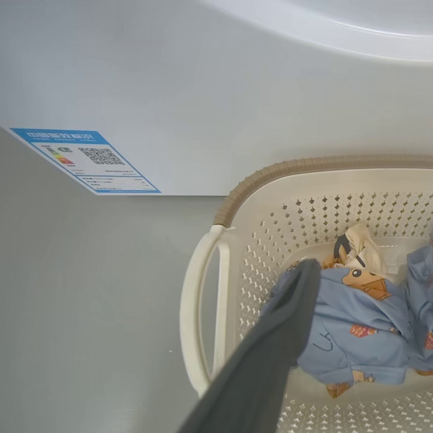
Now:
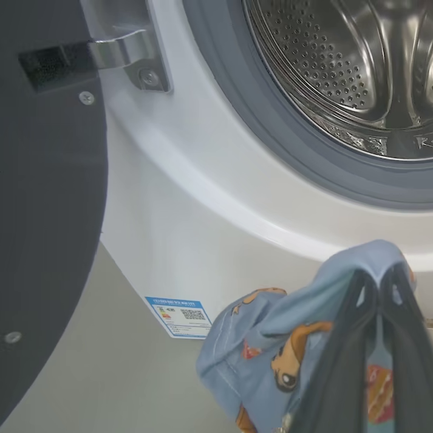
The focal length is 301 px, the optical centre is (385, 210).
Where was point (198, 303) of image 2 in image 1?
[97, 136]
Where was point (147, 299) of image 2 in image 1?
[19, 133]
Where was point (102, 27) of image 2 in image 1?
out of view
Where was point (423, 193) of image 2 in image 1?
out of view
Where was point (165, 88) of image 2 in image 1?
out of view
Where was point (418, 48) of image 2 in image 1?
out of view
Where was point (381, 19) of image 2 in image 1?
out of view
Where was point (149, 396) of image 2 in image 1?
[85, 265]
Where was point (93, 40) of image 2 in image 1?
out of view
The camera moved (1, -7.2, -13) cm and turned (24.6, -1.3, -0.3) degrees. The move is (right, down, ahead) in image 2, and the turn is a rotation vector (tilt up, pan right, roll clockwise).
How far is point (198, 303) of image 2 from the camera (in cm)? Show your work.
In image 1: (97, 136)
Lens distortion: too large to triangulate
Estimated depth ≈ 36.6 cm
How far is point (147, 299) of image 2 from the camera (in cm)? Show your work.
In image 1: (19, 133)
Lens distortion: too large to triangulate
Estimated depth ≈ 35.4 cm
